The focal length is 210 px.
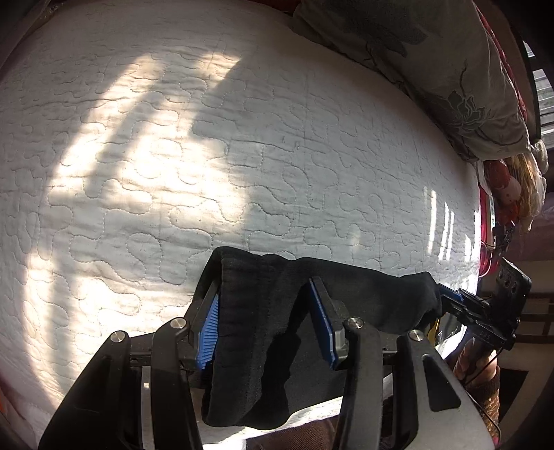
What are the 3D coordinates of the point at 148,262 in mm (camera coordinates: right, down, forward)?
(-71, 21, 113)

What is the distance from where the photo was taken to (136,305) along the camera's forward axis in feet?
0.351

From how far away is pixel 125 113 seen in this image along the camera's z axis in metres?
0.110

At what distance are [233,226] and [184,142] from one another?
0.066 m

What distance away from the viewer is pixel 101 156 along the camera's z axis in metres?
0.103

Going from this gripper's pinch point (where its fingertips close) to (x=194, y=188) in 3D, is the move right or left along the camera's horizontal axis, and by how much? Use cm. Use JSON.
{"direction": "left", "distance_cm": 4.5}

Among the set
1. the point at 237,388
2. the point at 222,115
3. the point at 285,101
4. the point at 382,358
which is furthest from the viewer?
the point at 285,101

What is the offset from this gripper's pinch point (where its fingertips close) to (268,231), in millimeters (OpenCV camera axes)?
(1, -32, 14)

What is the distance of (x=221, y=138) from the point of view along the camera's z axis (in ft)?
0.451

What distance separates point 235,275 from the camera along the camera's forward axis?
0.101m

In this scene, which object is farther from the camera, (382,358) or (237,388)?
(237,388)

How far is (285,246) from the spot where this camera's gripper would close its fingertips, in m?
0.032

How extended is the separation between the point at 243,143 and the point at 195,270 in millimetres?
92

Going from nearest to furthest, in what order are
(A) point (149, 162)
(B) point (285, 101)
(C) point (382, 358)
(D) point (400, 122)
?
(C) point (382, 358)
(A) point (149, 162)
(B) point (285, 101)
(D) point (400, 122)

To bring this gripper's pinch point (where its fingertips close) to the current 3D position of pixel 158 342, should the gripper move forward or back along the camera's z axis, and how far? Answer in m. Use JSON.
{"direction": "back", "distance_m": 0.069}

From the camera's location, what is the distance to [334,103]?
0.600 feet

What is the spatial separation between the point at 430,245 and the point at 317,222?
0.667ft

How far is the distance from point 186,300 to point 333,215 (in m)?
0.127

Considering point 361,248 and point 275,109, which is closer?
point 275,109

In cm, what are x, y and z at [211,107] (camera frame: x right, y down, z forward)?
(-4.1, -8.9, 13.6)

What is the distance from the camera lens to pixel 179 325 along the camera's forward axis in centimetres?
7.2

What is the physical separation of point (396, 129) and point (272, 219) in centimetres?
22.4

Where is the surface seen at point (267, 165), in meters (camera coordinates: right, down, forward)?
(0.001, -0.044, 0.148)

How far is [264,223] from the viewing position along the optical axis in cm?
14.4

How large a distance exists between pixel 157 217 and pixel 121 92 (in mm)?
105

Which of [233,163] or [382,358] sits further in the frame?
[233,163]

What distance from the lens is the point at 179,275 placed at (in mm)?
121
